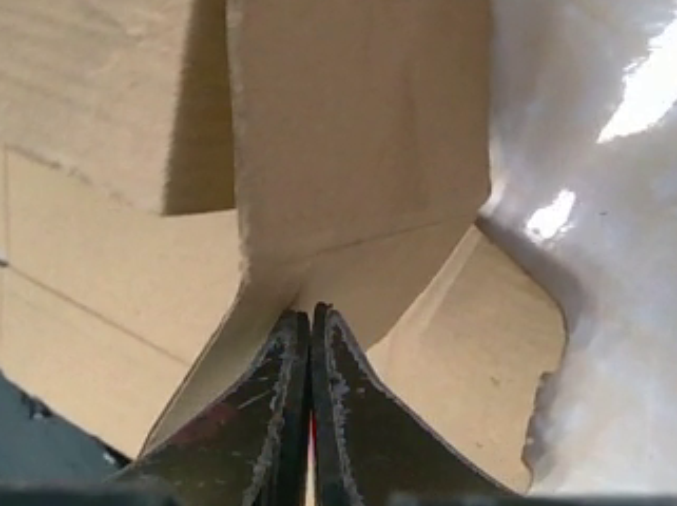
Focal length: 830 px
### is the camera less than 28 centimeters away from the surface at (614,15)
Yes.

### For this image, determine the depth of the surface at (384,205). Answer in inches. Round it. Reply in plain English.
The surface at (384,205) lies at roughly 6 inches from the camera.

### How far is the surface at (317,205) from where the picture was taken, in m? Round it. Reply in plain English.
The range from the camera to the surface at (317,205) is 0.14 meters.

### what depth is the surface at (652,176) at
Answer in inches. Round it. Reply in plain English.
From where the picture was taken, the surface at (652,176) is about 7 inches away.

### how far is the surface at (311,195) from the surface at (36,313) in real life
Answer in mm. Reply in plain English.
As the crow flies, the surface at (36,313) to the surface at (311,195) is 220 millimeters.

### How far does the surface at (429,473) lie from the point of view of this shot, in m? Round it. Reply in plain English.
The distance from the camera to the surface at (429,473) is 0.08 meters.

